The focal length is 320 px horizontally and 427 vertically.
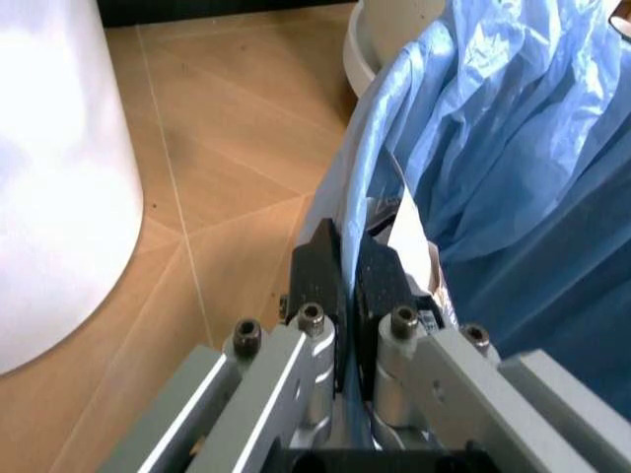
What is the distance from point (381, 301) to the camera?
94 millimetres

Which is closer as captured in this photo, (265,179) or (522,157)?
(522,157)

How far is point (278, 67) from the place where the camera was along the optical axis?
707 mm

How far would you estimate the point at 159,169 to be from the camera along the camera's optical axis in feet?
1.725

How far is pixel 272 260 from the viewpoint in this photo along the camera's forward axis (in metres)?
0.489

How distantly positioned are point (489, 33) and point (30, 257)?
379mm

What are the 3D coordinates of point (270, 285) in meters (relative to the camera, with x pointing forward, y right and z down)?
(0.471, -0.062, 0.053)

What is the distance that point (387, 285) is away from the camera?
0.328ft

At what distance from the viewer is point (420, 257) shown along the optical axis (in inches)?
5.73

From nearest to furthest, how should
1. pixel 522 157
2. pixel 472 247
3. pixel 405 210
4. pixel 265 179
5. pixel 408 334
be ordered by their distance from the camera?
pixel 408 334 < pixel 405 210 < pixel 522 157 < pixel 472 247 < pixel 265 179

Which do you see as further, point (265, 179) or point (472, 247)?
point (265, 179)

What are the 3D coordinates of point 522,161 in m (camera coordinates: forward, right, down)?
(0.181, 0.120, -0.032)

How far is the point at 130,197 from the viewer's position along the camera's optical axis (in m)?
0.419

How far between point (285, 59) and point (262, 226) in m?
0.357

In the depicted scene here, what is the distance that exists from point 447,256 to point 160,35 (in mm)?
703

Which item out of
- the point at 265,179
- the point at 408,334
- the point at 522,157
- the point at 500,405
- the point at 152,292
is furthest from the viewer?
the point at 265,179

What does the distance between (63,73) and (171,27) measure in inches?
20.37

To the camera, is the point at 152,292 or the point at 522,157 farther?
the point at 152,292

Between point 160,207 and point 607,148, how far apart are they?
511 mm

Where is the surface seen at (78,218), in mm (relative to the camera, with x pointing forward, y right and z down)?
(320, -237, -14)

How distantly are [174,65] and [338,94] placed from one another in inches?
13.59

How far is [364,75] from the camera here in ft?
1.910

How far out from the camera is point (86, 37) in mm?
287
